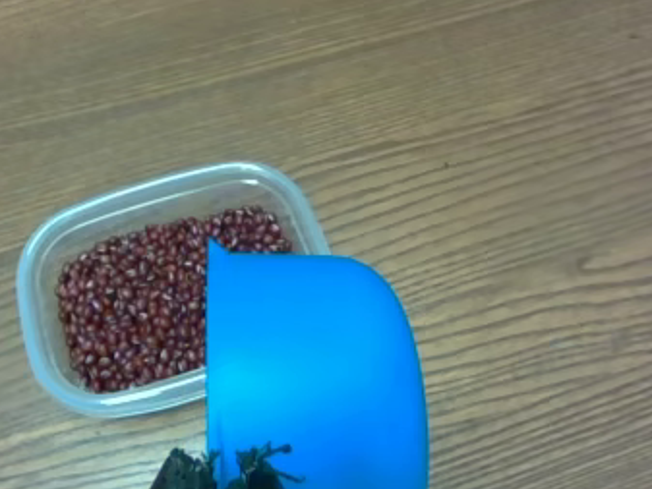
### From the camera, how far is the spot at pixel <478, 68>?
approx. 0.478 m

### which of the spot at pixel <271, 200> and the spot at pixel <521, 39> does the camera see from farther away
the spot at pixel <521, 39>

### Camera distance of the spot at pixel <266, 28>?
approx. 0.479 m

